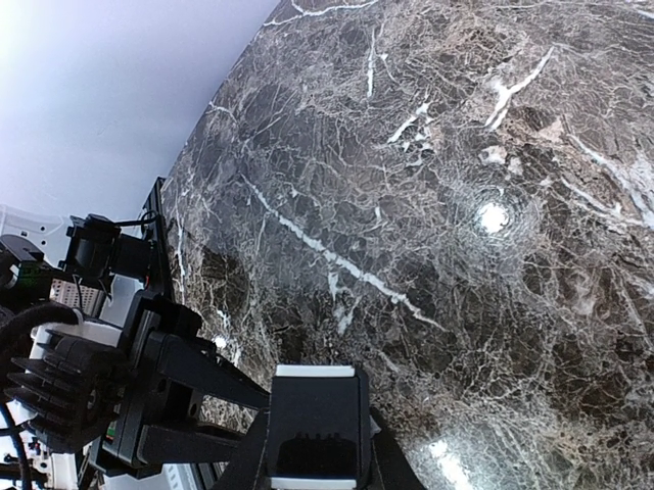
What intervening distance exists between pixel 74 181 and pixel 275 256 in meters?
0.540

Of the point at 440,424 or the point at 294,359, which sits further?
the point at 294,359

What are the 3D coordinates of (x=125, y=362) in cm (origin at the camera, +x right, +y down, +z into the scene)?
(-9.4, 5.7, 14.7)

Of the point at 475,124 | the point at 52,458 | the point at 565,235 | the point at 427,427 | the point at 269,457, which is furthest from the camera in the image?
the point at 52,458

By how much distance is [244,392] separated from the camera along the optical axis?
15.2 cm

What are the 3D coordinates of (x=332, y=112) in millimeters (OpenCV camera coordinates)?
(13, -115, 287)

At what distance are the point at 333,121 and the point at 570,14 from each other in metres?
0.203

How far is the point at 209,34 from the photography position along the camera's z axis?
0.503 m

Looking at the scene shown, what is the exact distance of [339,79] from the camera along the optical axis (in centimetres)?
29.4

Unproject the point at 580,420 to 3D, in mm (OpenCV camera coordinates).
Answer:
(113, 74, 108)

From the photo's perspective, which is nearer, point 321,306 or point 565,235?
point 565,235

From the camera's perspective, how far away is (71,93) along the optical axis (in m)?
0.460

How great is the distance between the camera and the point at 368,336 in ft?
0.663

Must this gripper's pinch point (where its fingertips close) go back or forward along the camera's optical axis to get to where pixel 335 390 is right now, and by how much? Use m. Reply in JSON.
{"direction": "back", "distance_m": 0.019}

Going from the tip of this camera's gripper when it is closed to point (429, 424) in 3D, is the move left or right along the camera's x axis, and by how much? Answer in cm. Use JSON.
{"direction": "right", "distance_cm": 5.8}

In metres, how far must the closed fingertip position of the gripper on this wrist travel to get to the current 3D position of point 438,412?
0.094

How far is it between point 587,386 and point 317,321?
0.170m

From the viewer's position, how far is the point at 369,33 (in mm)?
282

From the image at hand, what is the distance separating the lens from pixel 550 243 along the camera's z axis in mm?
141

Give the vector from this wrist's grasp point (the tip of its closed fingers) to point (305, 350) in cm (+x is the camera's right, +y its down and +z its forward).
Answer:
(-0.9, 2.1, 14.2)

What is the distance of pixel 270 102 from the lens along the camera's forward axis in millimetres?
377

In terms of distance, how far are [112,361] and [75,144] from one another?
57.2 centimetres

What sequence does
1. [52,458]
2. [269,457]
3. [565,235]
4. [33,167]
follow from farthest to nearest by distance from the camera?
1. [52,458]
2. [33,167]
3. [565,235]
4. [269,457]

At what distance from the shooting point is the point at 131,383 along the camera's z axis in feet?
0.470

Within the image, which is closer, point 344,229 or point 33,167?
point 344,229

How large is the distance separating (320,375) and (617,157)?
0.544ft

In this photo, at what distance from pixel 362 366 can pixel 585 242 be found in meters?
0.140
